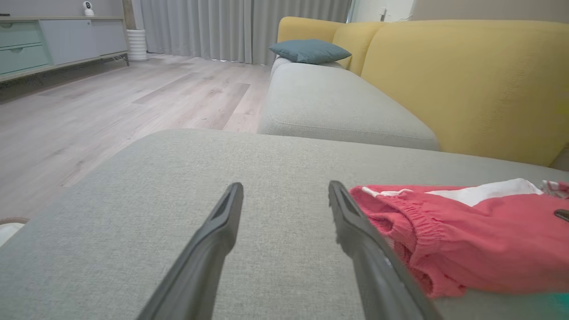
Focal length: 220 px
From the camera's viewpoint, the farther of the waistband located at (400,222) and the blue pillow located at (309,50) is the blue pillow.
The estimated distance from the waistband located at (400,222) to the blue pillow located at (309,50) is one hundred sixty-six centimetres.
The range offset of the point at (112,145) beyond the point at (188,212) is eighty centimetres.
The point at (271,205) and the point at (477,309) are twenty-two centimetres apart.
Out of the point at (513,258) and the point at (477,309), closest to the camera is the point at (513,258).
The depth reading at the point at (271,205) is twenty-seven centimetres.
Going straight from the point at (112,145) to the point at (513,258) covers one hundred thirty-eight centimetres.
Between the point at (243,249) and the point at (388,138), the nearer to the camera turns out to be the point at (243,249).
